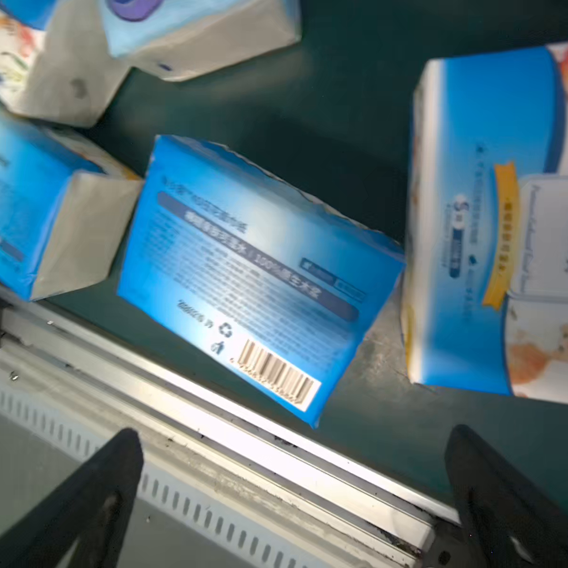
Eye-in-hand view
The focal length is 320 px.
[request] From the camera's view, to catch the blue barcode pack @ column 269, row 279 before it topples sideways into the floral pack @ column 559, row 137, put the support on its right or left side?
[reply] Right
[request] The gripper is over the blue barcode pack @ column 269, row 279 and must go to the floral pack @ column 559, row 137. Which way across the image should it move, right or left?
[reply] Right
